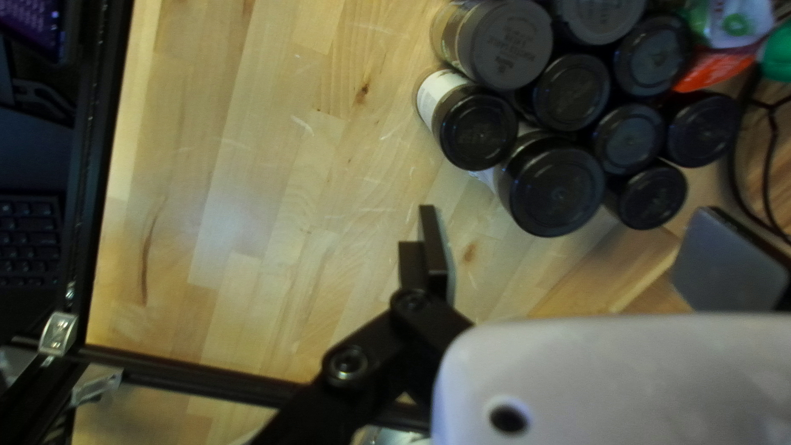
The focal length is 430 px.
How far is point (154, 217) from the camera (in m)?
0.353
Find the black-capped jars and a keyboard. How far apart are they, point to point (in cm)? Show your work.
Black-capped jars: pixel (551, 188), depth: about 23.4 cm
Keyboard: pixel (29, 239), depth: about 54.1 cm
Offset in the image plane: about 53.8 cm
Depth offset = 54.1 - 23.4 = 30.7 cm
Distance = sqrt(offset in the image plane^2 + depth offset^2) = sqrt(53.8^2 + 30.7^2) = 61.9 cm
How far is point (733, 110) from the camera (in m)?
0.245
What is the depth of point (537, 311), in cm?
42.9
